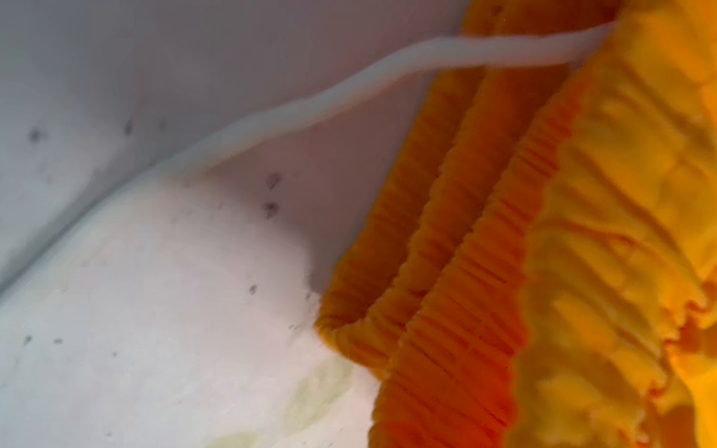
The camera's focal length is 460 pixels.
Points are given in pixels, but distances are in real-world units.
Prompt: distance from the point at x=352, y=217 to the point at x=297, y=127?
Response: About 2.6 cm.

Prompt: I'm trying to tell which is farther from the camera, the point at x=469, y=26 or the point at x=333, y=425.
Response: The point at x=333, y=425.

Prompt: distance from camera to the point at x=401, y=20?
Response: About 11.5 cm.

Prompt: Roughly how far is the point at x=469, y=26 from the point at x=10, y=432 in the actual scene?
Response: About 13.8 cm.

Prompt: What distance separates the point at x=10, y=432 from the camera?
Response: About 11.3 cm.

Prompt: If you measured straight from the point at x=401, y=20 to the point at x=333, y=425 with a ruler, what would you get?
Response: About 11.4 cm.

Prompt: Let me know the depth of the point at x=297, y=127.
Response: About 11.5 cm.

